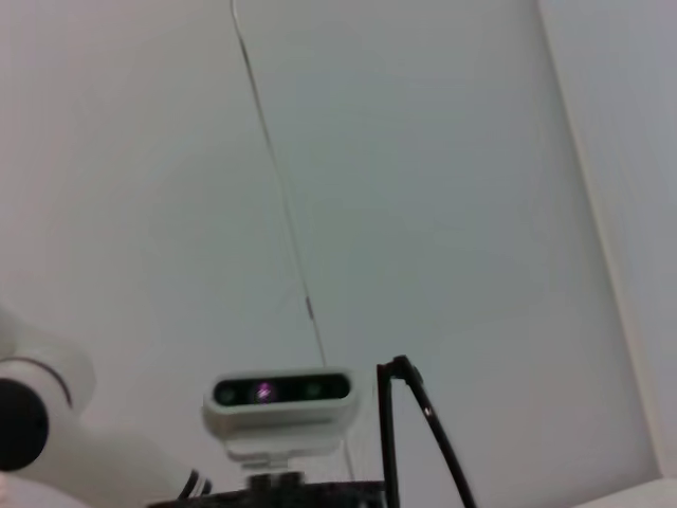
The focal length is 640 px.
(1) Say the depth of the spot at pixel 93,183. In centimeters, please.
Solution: Depth: 75.4 centimeters.
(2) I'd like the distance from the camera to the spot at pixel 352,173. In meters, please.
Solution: That's 0.819 meters.
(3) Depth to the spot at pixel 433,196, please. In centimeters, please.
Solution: Maybe 84.0 centimeters.
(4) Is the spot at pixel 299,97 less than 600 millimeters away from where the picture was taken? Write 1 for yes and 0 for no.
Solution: 0
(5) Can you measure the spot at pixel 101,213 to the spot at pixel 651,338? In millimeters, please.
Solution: Roughly 701 millimeters in a straight line.
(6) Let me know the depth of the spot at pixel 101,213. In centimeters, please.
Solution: 75.4 centimeters or so.
